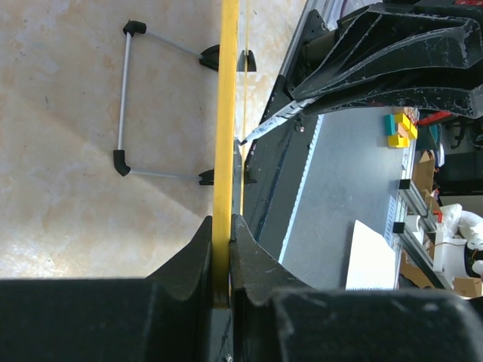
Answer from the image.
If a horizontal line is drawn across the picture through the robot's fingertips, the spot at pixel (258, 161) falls above it.
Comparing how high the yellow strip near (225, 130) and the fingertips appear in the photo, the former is higher.
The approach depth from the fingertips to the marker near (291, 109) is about 13 cm.
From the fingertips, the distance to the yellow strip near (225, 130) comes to 5 cm.
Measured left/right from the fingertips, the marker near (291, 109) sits 5 cm right.
